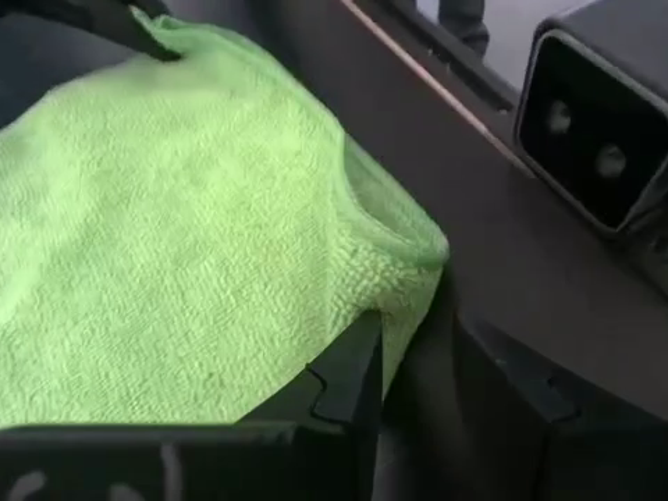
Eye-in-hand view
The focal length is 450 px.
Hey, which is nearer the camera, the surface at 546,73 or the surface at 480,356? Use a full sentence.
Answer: Looking at the surface at 546,73 and the surface at 480,356, the camera sits closer to the surface at 480,356.
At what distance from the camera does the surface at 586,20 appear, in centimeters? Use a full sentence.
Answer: The estimated depth of the surface at 586,20 from the camera is 9.5 cm.
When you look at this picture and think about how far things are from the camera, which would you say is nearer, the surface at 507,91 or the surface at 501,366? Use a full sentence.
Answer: In the depth comparison of the surface at 507,91 and the surface at 501,366, the closer one is the surface at 501,366.
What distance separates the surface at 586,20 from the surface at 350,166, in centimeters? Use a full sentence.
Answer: The surface at 586,20 and the surface at 350,166 are 7.7 cm apart.
